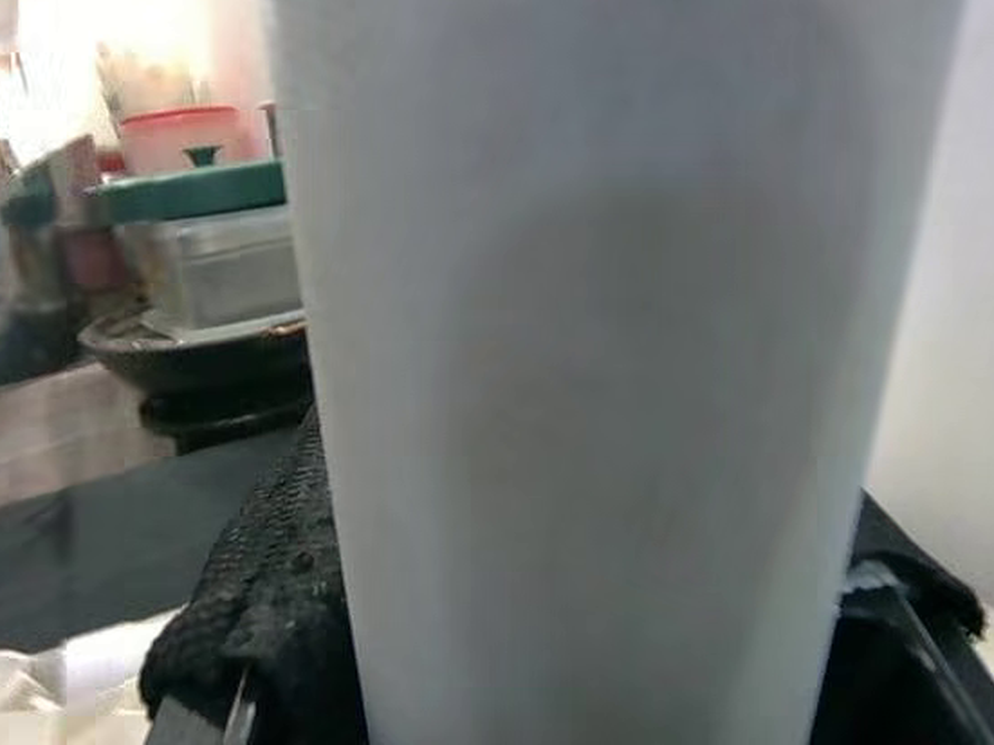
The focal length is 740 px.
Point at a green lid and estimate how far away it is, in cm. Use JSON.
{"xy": [231, 184], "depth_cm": 87.3}
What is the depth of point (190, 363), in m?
0.885
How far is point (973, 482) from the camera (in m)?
0.422
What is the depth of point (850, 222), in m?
0.048
